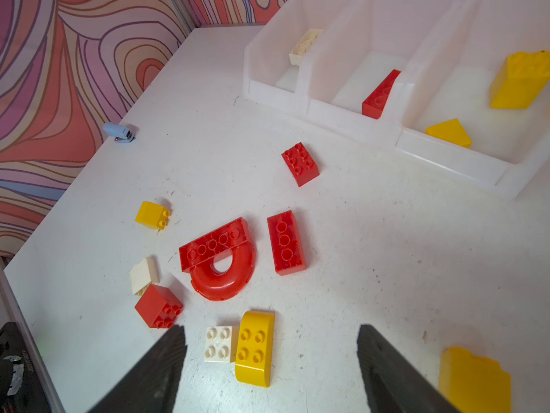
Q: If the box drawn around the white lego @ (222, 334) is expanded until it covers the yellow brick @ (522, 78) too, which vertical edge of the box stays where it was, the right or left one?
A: left
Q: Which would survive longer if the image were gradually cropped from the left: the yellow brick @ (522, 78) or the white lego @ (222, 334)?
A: the yellow brick
